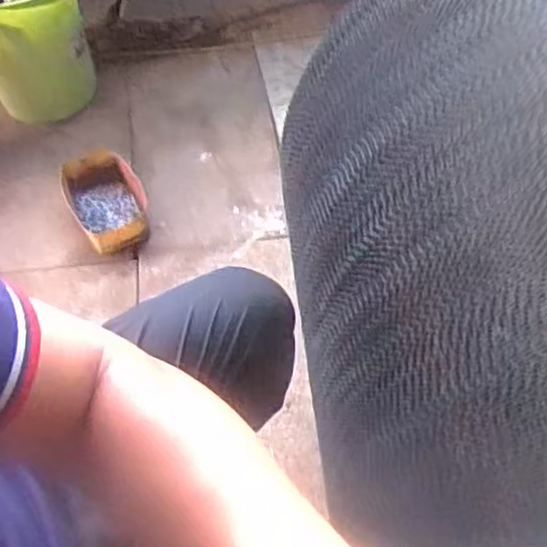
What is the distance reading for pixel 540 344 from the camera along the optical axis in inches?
14.71

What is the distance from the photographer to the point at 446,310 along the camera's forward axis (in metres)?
0.427

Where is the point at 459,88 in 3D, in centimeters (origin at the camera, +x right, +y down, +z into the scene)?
(13.0, -13.0, 47.5)

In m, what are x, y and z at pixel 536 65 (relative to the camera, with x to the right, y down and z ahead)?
(0.173, -0.137, 0.443)

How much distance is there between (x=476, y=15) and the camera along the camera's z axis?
493 mm

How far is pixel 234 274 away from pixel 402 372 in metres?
0.305

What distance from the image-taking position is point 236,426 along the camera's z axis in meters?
0.381

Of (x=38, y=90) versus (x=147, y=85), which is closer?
(x=38, y=90)

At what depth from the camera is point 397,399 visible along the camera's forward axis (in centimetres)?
44.7

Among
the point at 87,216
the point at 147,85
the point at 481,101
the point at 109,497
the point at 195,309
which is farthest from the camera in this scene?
the point at 147,85

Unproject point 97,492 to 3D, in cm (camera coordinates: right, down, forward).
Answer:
(-9.5, 11.9, 37.2)

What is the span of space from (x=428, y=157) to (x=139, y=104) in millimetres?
989

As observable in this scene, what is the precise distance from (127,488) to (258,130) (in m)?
1.019

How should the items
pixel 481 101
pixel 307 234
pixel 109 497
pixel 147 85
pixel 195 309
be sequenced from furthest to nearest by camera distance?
pixel 147 85, pixel 195 309, pixel 307 234, pixel 481 101, pixel 109 497

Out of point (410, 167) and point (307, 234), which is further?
point (307, 234)

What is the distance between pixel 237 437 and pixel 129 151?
3.348 ft

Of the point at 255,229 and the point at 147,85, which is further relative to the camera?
the point at 147,85

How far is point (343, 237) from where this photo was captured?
541mm

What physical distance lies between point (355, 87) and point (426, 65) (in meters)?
0.076

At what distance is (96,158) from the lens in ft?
4.002

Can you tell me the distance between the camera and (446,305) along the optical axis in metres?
0.429

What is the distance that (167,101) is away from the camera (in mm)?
1353

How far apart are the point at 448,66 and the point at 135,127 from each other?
94.0 centimetres
